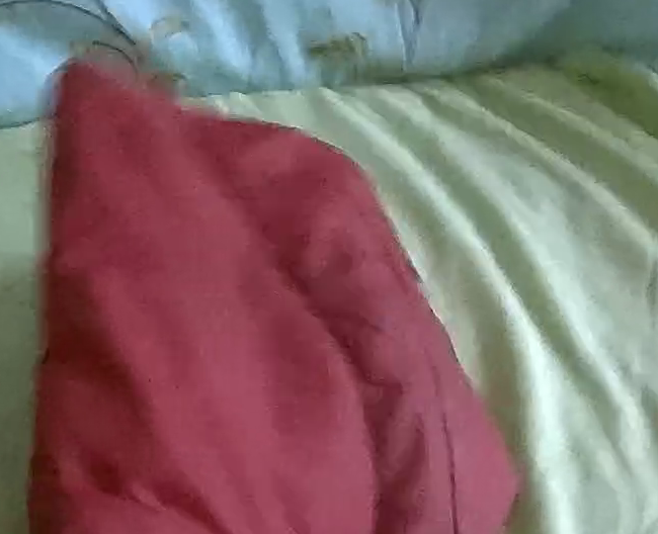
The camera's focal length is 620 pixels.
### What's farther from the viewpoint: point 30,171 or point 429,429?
point 30,171

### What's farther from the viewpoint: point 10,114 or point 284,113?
point 284,113

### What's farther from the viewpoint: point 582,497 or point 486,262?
point 486,262

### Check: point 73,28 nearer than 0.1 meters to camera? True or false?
false

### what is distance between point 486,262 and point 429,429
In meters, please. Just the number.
0.14

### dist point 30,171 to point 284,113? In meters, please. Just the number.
0.14

